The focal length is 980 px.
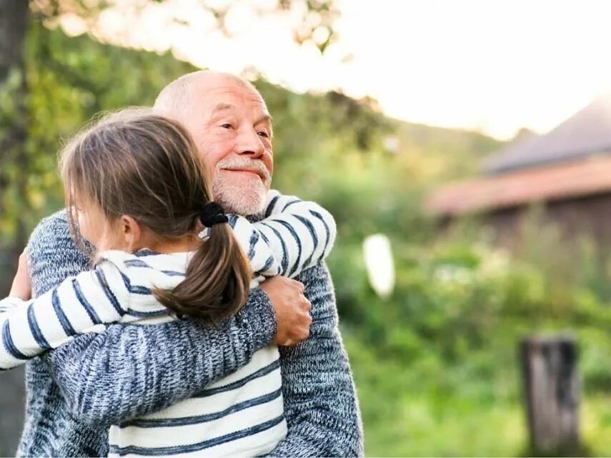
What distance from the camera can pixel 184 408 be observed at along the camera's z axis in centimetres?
159

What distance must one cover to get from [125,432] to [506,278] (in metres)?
8.72

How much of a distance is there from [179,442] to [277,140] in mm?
3814

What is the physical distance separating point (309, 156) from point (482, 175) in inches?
572

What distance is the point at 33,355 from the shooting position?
5.10 feet

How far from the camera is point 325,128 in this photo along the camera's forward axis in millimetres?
4724

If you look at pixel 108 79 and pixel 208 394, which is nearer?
pixel 208 394

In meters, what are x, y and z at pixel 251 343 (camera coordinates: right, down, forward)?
(-0.09, 0.18, 1.58)

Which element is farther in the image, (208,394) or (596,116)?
(596,116)

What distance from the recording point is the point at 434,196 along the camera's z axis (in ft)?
50.8

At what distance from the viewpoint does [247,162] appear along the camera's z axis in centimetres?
179

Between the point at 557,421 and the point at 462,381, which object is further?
the point at 462,381

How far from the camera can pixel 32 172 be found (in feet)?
12.4

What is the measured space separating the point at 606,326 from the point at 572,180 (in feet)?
18.4

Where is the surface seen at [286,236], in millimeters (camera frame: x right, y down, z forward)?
(-33, 12, 1687)

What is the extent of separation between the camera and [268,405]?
5.43 feet

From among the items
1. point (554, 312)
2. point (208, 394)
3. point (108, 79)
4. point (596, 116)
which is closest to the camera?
point (208, 394)

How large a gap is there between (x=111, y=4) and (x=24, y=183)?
784 mm

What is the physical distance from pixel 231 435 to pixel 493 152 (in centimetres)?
2213

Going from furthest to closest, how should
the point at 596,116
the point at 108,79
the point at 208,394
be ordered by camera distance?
the point at 596,116
the point at 108,79
the point at 208,394

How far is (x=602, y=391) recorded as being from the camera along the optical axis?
8.36 m

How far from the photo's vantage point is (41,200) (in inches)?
170

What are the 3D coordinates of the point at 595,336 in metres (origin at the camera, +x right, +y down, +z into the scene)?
(2.73, 1.01, 9.31)
